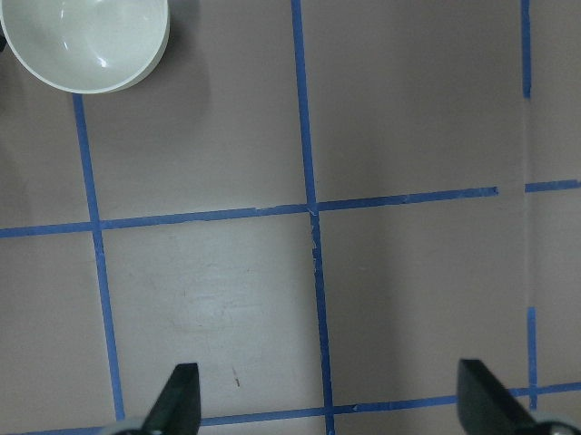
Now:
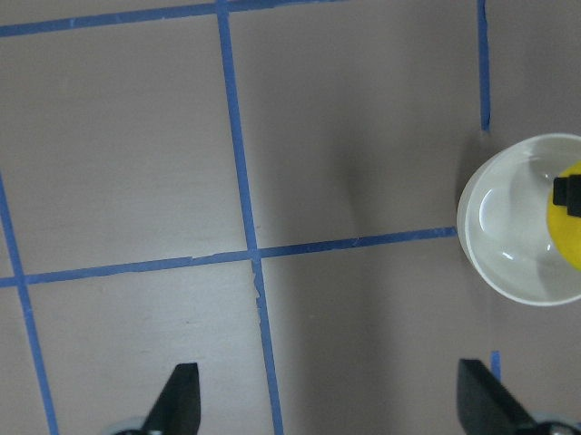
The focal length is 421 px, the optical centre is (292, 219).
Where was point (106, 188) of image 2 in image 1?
[180, 142]
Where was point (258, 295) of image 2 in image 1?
[315, 246]
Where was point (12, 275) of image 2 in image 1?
[88, 220]
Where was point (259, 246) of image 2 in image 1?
[317, 200]
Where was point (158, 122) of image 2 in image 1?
[231, 82]
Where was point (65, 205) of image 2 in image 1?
[142, 156]
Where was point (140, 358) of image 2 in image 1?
[201, 303]
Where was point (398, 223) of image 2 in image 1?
[446, 182]
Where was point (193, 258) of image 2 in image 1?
[257, 209]
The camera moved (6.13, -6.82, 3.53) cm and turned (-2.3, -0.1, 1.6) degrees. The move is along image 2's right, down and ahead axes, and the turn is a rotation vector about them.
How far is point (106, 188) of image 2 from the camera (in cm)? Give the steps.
Match in image 1: (180, 142)
Lens distortion: small
Corrected for the turn = (180, 142) rotated by (2.3, 0.1, -1.6) degrees = (178, 128)
Parallax in x = 178 - 106 = 72 px
Pixels from centre = 178 - 292 = -114 px
Depth = (focal length · move right - pixels from centre · move ahead) / parallax = (421 · 6.13 - (-114) · 3.53) / 72 = (2580.73 - (-402.42)) / 72 = 2983.15 / 72 = 41.4 cm
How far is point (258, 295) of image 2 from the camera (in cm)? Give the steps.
Match in image 1: (315, 246)
Lens distortion: small
Corrected for the turn = (315, 246) rotated by (2.3, 0.1, -1.6) degrees = (316, 228)
Parallax in y = 228 - 295 = -67 px
Pixels from centre = 228 - 219 = 9 px
Depth = (focal length · move down - pixels from centre · move ahead) / parallax = (421 · (-6.82) - 9 · 3.53) / (-67) = (-2871.22 - 31.77) / (-67) = -2902.99 / (-67) = 43.3 cm
